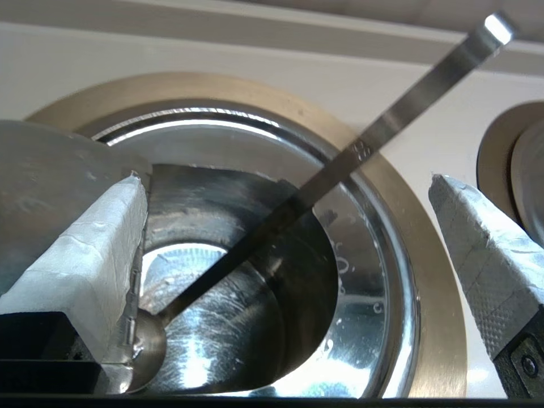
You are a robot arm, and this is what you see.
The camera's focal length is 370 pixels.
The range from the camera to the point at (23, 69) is 10 in.
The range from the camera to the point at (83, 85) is 11 in.
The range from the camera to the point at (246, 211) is 10 in.
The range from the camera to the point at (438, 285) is 10 in.
